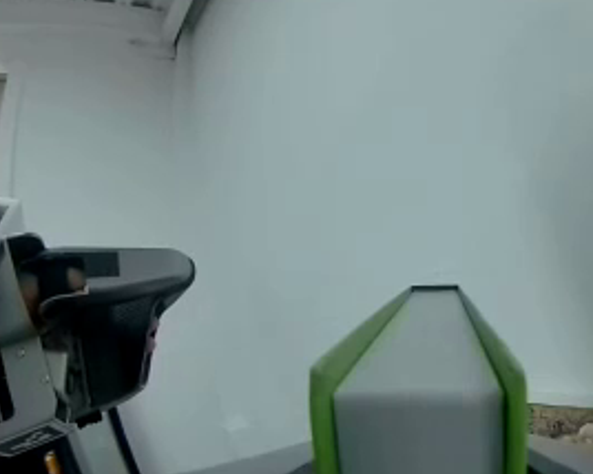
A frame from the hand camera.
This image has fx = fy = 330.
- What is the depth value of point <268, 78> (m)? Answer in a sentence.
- Relative to the camera, point <268, 78> sits at a depth of 1.159 m.
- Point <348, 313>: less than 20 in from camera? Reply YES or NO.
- NO.
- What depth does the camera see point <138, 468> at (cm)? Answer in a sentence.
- The depth of point <138, 468> is 153.2 cm.
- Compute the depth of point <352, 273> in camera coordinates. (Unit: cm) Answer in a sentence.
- Relative to the camera, point <352, 273> sits at a depth of 78.7 cm.
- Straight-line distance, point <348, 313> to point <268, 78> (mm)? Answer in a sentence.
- The vector from point <348, 313> to point <268, 78> has a length of 835 mm.
